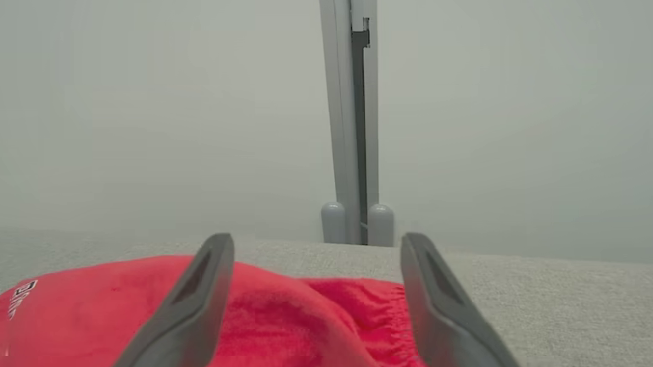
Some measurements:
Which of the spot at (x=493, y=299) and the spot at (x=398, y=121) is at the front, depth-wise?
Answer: the spot at (x=493, y=299)
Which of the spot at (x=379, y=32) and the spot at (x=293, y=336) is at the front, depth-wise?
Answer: the spot at (x=293, y=336)
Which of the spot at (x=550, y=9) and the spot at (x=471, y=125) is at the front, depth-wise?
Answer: the spot at (x=550, y=9)
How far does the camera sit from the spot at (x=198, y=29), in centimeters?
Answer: 59.2 centimeters
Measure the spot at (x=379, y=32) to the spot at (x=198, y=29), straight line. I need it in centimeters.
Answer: 25.3 centimeters
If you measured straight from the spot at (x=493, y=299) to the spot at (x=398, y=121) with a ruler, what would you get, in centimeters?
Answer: 35.9 centimeters
